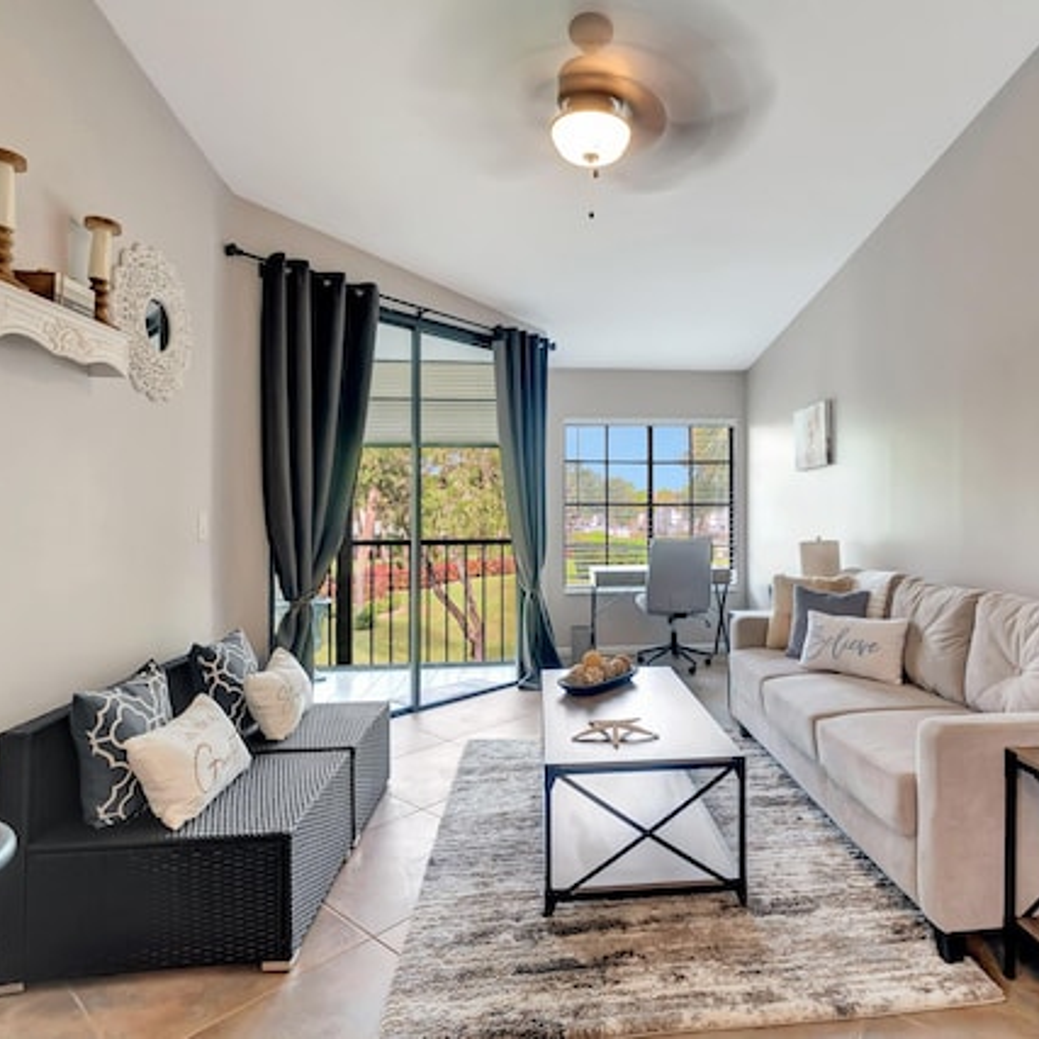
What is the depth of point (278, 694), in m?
2.513
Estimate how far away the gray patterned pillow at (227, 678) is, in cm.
249.4
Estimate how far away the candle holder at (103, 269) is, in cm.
211.3
